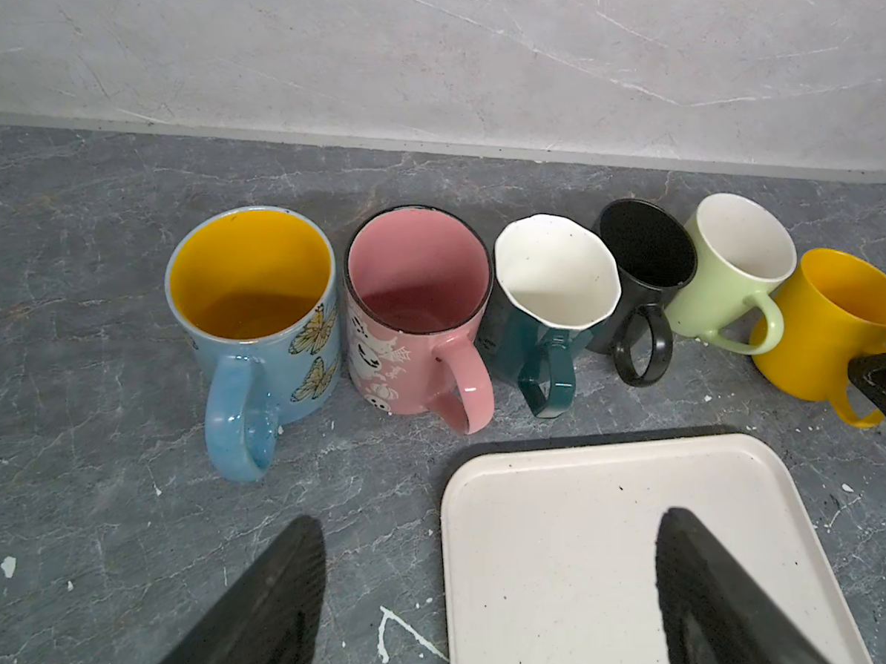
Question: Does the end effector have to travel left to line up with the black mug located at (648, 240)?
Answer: no

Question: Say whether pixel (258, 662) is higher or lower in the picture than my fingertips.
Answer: lower

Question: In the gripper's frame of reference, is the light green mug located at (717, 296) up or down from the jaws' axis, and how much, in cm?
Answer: 10.8 centimeters down

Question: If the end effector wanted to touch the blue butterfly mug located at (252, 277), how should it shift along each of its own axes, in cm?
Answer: 15.0 centimeters left, 6.3 centimeters down and 22.1 centimeters forward

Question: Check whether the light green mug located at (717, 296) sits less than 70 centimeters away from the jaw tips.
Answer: yes

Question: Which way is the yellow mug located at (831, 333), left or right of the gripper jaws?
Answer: right

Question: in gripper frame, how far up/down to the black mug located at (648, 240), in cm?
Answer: 7.9 centimeters down

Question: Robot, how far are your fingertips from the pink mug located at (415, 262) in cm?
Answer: roughly 25.4 centimeters

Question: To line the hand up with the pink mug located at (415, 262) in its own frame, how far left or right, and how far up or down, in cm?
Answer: 4.8 centimeters left and 6.3 centimeters down

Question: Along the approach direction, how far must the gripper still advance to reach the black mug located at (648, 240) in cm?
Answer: roughly 30.8 centimeters

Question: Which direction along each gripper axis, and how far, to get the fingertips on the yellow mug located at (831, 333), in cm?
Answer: 25.4 centimeters right, 12.1 centimeters down and 24.3 centimeters forward

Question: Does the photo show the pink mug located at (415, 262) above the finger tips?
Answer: yes

